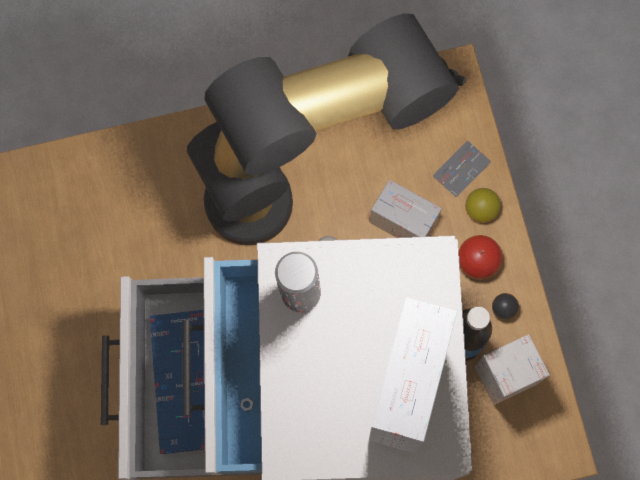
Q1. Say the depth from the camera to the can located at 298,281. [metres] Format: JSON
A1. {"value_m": 1.35}

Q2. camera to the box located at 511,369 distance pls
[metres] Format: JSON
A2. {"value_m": 1.63}

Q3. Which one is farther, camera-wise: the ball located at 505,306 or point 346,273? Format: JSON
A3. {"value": "ball located at 505,306"}

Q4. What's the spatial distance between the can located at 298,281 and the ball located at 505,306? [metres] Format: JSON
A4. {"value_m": 0.51}

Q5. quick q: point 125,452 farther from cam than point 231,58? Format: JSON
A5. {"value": false}

